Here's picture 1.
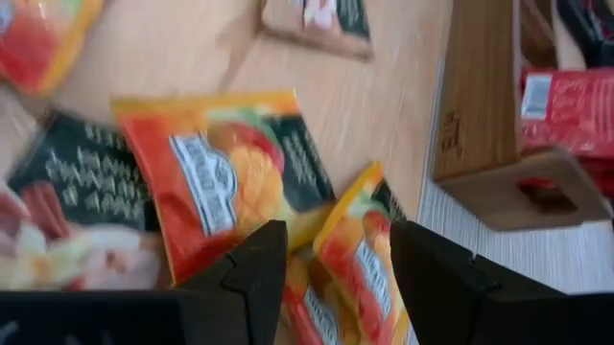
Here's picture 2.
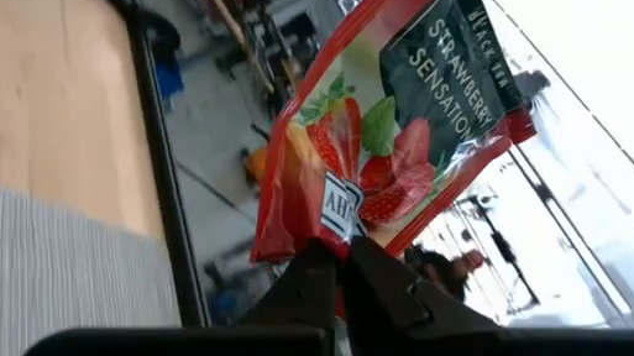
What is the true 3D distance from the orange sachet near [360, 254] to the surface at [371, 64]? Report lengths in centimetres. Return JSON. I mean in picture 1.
{"result_cm": 11.4}

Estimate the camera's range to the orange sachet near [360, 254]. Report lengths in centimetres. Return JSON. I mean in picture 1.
{"result_cm": 13.0}

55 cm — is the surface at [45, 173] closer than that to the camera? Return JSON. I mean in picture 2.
{"result": true}

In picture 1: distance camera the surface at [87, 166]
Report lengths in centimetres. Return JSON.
{"result_cm": 8.7}

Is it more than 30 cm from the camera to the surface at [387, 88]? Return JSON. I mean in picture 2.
{"result": false}

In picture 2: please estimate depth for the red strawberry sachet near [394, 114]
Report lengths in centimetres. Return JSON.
{"result_cm": 12.1}

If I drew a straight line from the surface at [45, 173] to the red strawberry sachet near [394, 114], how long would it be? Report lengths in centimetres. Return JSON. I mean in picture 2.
{"result_cm": 27.0}

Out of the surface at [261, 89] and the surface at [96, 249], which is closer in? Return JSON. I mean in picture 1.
{"result": "surface at [96, 249]"}

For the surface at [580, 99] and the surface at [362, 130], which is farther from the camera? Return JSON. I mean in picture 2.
{"result": "surface at [580, 99]"}

